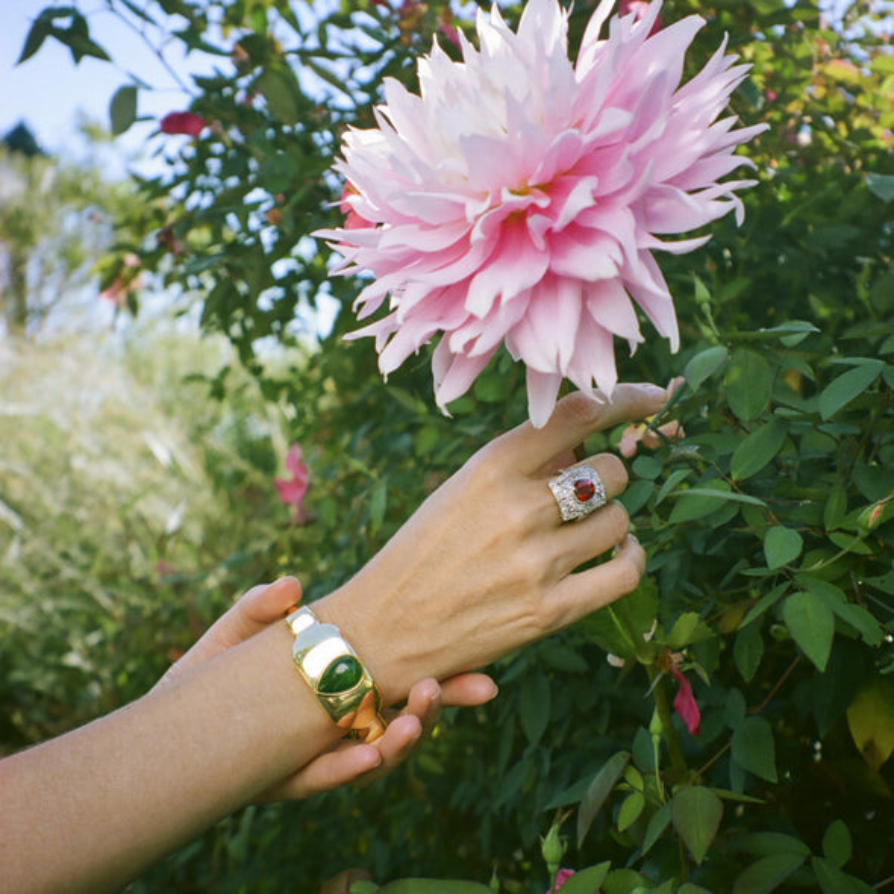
real length of the green leaf at (600, 791) ... 0.04 m.
estimated 3D distance, the green leaf at (600, 791) to the gold cuff bracelet at (335, 676) ... 0.12 m.
true length of the gold cuff bracelet at (335, 676) ... 0.06 m.
